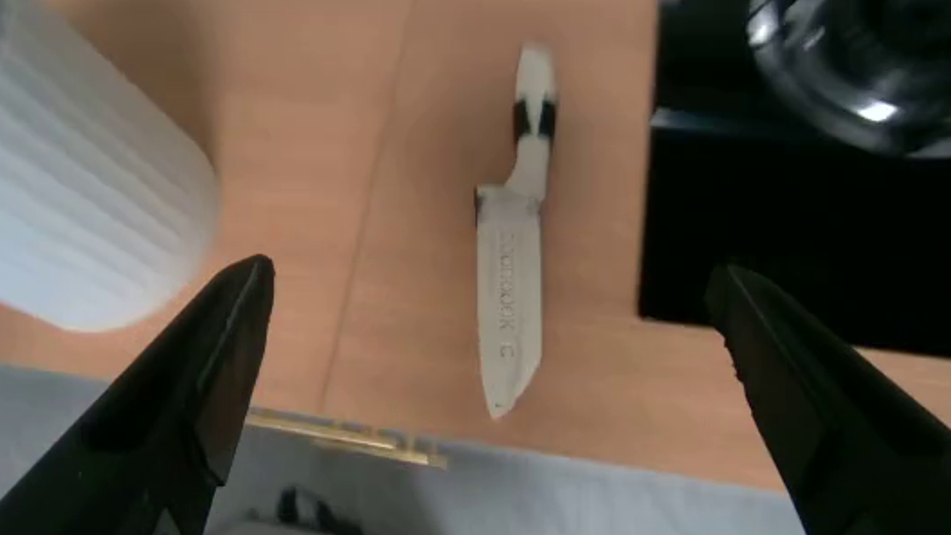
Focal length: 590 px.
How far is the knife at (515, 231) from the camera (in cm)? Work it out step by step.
True span ≈ 4.2 cm
Endpoints: (477, 229), (538, 233)
Span in pixels = √((538 − 477)² + (233 − 229)²) = 61 px
Distance from the camera = focal length × true span ÷ span in pixels = 590 × 4.2 ÷ 61 = 40.6 cm
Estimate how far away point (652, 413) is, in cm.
36.8
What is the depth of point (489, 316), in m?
0.388
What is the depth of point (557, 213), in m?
0.418
